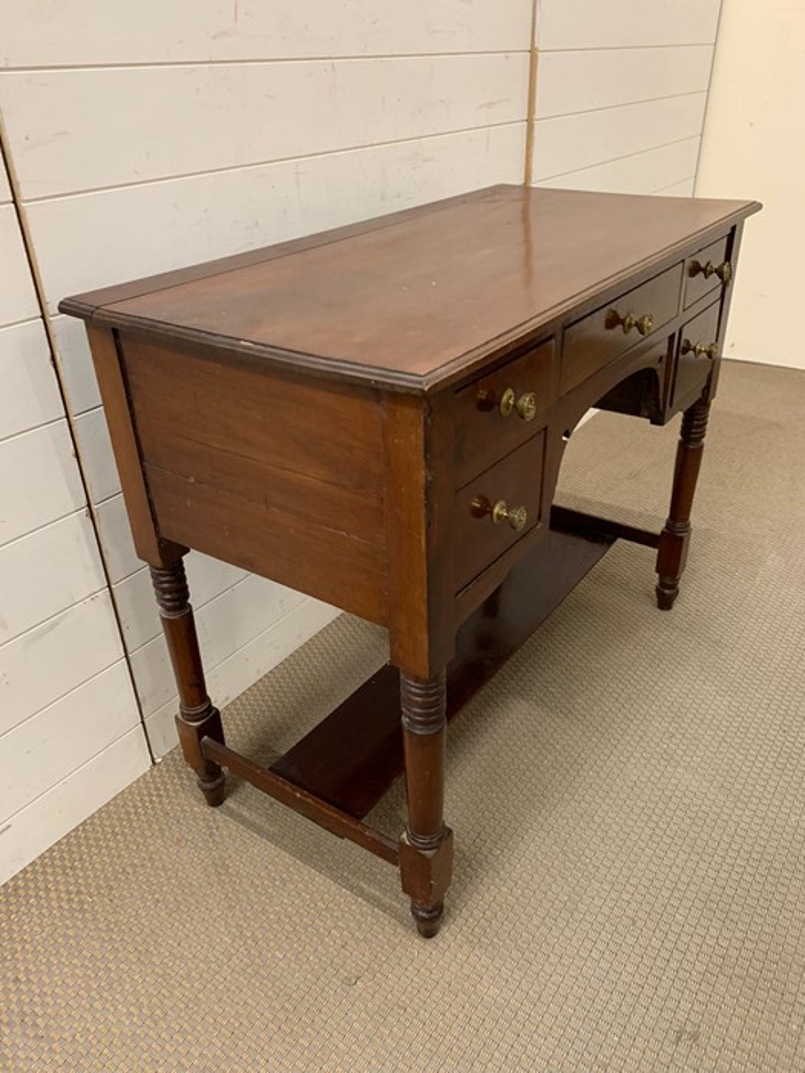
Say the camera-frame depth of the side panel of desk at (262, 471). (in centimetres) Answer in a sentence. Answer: The depth of the side panel of desk at (262, 471) is 156.0 centimetres.
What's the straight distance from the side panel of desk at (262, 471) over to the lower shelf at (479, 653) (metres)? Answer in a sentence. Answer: The vector from the side panel of desk at (262, 471) to the lower shelf at (479, 653) has a length of 0.802 metres.
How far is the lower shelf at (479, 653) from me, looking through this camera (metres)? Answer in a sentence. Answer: From where the picture was taken, the lower shelf at (479, 653) is about 2.229 metres away.
